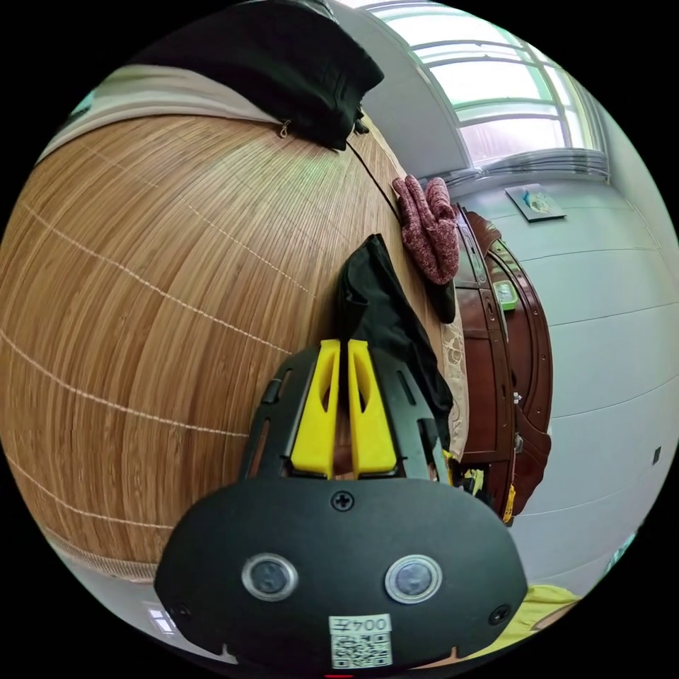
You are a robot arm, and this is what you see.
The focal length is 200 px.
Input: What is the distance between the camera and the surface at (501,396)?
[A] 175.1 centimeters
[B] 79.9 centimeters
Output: [B] 79.9 centimeters
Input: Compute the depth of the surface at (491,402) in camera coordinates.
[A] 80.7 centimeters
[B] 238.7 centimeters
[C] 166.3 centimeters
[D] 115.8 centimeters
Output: [A] 80.7 centimeters
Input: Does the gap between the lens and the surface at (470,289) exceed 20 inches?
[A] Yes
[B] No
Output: [A] Yes
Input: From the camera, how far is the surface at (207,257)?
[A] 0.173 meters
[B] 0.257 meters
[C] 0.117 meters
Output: [C] 0.117 meters
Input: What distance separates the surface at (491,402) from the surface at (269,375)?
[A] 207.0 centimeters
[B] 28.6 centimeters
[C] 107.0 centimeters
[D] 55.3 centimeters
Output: [C] 107.0 centimeters
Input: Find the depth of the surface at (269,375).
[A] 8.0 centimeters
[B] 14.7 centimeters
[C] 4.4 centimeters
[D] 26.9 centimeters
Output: [B] 14.7 centimeters
